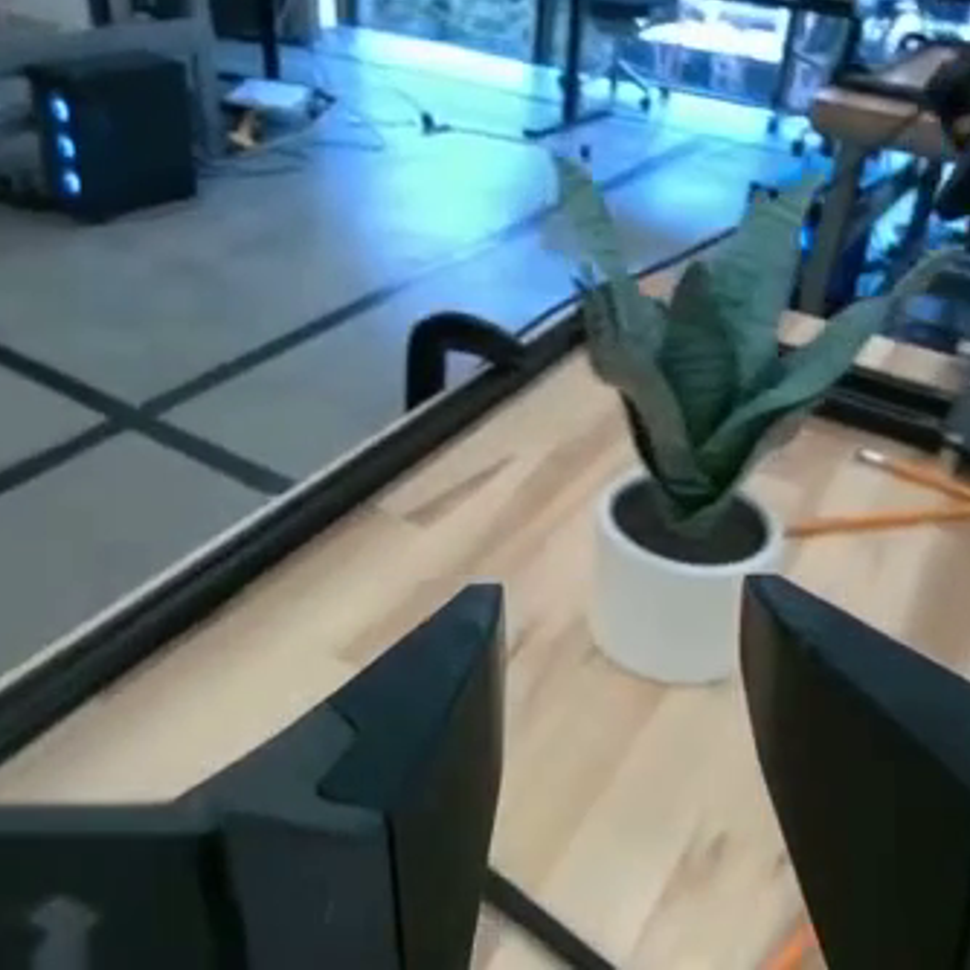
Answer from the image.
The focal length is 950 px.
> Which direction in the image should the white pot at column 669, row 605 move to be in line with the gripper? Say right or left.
left
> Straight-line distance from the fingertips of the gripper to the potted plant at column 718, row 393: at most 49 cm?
yes
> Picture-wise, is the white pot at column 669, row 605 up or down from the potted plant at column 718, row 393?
down
